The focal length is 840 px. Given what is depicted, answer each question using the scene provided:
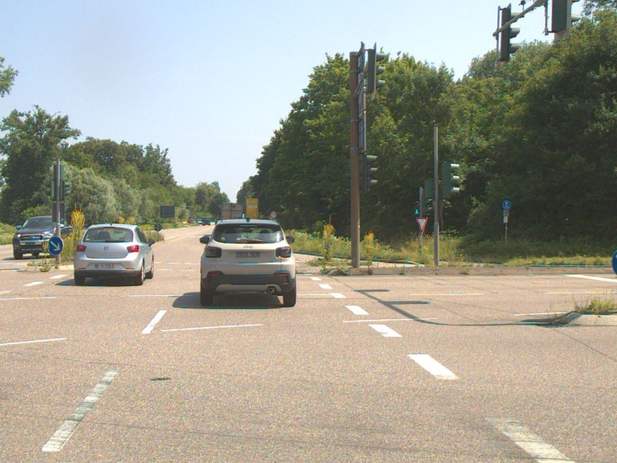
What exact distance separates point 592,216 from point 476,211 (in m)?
6.57

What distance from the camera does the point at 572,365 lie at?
9.10m

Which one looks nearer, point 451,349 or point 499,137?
point 451,349

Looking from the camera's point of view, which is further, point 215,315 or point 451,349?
point 215,315

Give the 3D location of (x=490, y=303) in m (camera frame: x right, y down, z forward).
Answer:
(3.37, 1.28, 15.93)

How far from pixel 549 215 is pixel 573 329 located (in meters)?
32.3

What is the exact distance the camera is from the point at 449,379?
26.8ft

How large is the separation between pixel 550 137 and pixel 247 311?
31.4 m

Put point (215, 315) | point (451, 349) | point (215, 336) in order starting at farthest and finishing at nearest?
point (215, 315) > point (215, 336) > point (451, 349)

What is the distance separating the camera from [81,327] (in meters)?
11.8

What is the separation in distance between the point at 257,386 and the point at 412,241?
40.9 metres

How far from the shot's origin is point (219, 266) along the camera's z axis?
571 inches

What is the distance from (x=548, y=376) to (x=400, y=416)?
7.61ft

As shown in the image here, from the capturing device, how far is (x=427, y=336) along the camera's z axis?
1125 centimetres

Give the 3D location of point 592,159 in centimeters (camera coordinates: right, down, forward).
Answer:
(1372, -332, 4164)

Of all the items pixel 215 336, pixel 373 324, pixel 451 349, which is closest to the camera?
pixel 451 349

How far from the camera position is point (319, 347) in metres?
10.2

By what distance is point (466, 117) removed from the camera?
50.3m

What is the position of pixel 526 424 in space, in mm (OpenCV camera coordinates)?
(1654, 1397, 6558)

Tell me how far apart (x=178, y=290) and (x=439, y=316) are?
7.09 metres

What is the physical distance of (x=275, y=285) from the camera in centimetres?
1453

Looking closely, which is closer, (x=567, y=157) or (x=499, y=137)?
(x=567, y=157)

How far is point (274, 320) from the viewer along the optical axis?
1320 centimetres
